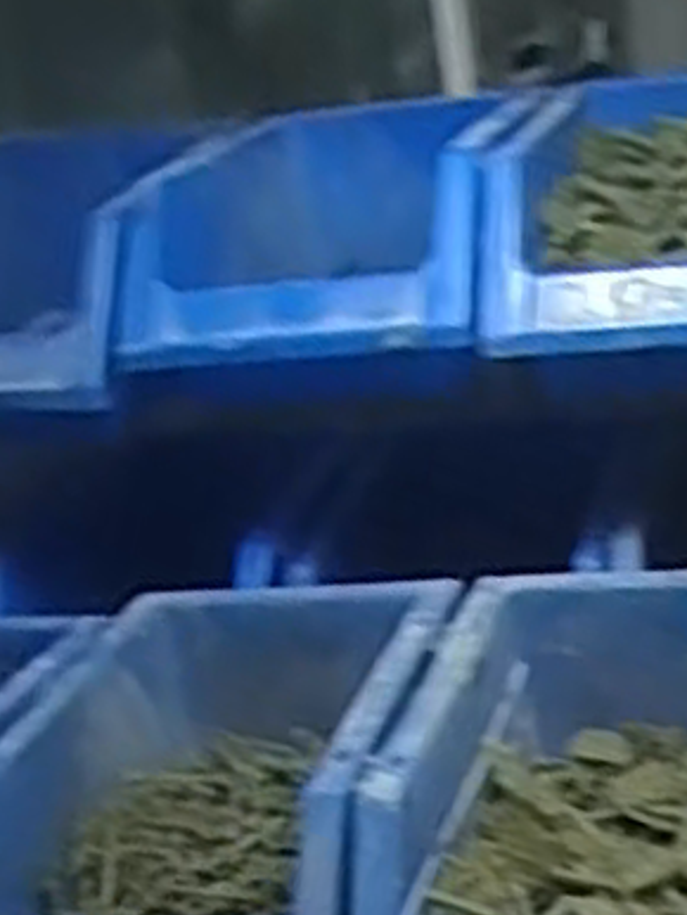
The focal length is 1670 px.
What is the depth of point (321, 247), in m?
0.564
